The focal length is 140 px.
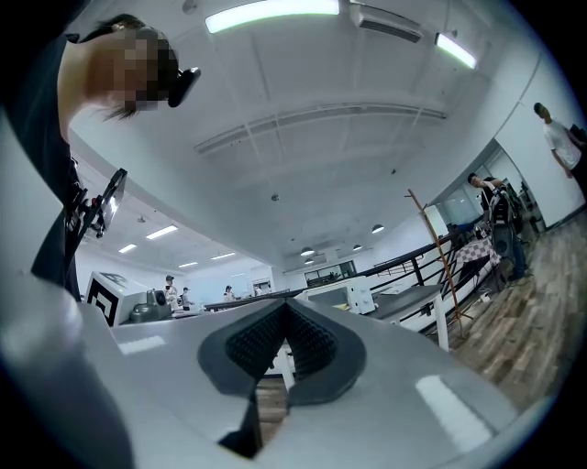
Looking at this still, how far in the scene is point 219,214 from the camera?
2.520m

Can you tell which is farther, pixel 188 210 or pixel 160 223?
pixel 160 223

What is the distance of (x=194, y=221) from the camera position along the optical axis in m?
1.861

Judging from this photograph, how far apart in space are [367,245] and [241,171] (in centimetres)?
669.8

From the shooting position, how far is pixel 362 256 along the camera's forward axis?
6.463m

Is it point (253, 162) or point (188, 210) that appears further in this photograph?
point (253, 162)

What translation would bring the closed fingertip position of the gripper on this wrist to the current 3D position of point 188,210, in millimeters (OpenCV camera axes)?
(-1446, -382, 1636)

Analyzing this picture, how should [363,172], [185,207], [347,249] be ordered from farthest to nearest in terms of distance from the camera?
1. [347,249]
2. [363,172]
3. [185,207]

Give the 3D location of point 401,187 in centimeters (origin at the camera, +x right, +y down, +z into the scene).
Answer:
(404.9, -165.2, 409.9)

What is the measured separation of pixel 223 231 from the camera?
2.589m

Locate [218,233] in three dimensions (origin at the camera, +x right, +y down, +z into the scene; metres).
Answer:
(-1.316, 0.004, 2.439)

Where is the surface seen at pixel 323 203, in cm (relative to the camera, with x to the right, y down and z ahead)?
(118.6, -101.6, 470.5)

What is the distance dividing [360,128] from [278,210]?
317.1 cm

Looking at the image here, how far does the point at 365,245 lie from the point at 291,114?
22.007 feet

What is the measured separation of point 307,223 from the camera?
5497 millimetres

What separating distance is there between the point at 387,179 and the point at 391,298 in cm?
472.3

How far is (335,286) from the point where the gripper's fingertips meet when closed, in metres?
0.895

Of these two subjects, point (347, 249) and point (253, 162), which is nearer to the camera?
point (253, 162)

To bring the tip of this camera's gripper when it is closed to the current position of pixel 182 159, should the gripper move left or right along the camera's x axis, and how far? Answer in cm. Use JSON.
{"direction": "left", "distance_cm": 159.2}

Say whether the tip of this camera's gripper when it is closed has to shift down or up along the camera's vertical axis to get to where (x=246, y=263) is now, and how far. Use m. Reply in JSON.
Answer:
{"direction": "down", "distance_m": 1.309}

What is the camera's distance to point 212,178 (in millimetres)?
2360

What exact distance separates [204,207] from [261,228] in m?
2.602

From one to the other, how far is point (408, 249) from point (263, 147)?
596.9 cm

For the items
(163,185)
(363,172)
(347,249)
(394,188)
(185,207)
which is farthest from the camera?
(347,249)

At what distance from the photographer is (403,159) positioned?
129.34 inches

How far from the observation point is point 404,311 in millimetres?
626

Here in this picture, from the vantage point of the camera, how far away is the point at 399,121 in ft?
7.052
